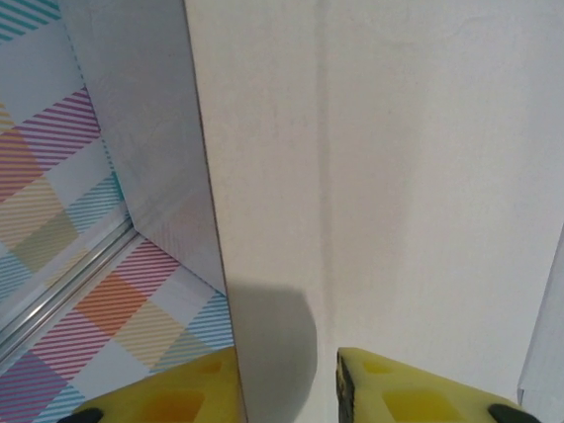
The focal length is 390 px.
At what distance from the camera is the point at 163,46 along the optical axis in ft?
1.017

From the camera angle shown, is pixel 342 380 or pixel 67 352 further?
pixel 67 352

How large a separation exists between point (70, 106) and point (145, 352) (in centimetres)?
41.3

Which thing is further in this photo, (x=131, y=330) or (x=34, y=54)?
(x=131, y=330)

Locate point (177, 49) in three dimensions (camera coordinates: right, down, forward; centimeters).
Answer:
(-8.1, -12.5, 30.3)

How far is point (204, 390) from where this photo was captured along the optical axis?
2.75 inches

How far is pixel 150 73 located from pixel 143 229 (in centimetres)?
38.9

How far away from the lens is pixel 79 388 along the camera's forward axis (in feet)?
2.001

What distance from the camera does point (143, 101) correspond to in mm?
383

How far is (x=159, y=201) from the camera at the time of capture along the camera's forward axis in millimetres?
542

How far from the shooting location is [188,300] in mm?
711

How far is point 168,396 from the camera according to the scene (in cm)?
7.1

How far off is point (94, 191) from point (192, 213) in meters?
0.195

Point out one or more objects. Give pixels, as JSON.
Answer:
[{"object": "panel", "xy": [400, 179]}]

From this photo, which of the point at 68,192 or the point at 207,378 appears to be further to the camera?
the point at 68,192

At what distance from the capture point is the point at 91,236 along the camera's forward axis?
66.2 centimetres

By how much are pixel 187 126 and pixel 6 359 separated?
0.522 metres

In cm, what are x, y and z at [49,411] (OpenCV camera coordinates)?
(-35.6, 30.7, 58.7)
